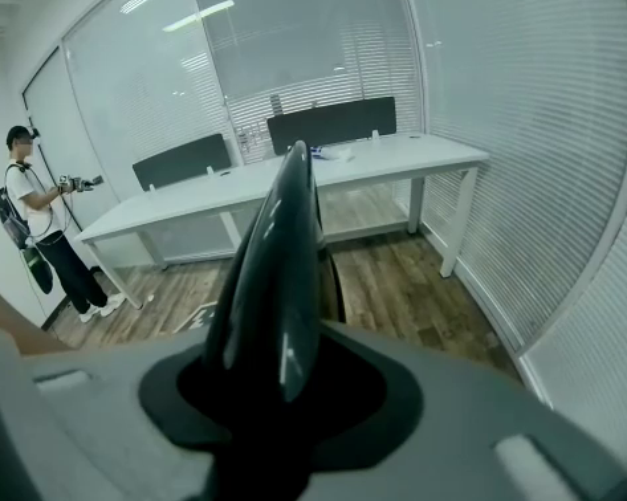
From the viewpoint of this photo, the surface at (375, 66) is 89.3 cm away.
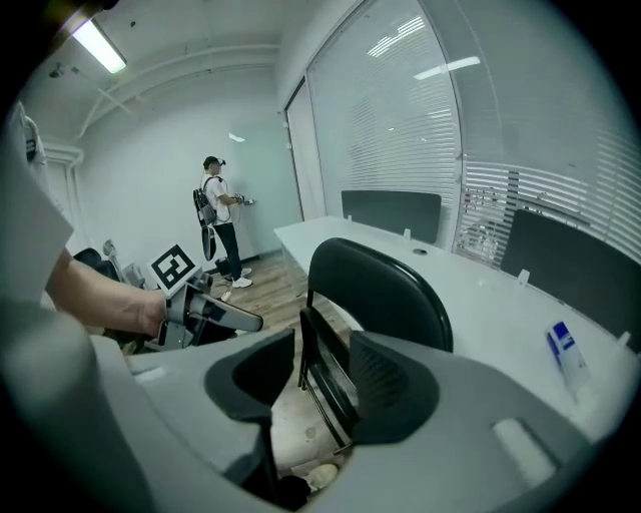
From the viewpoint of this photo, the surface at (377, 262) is 23.1 cm away.
